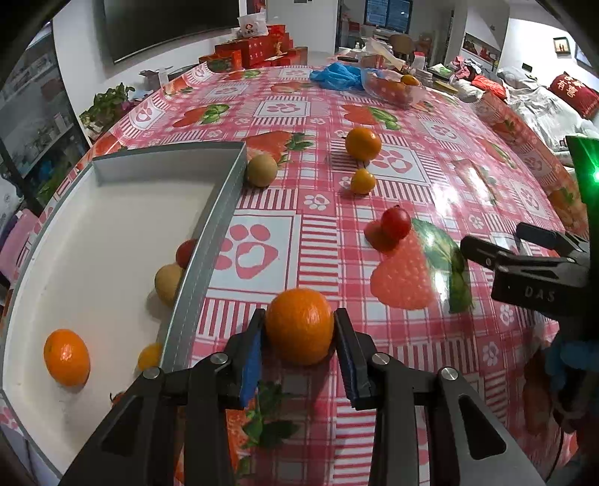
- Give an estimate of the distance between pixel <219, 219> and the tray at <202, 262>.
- 0.033 m.
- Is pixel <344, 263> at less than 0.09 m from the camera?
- No.
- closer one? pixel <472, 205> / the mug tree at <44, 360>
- I can't see the mug tree here.
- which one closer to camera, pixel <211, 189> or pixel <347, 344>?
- Pixel <347, 344>.
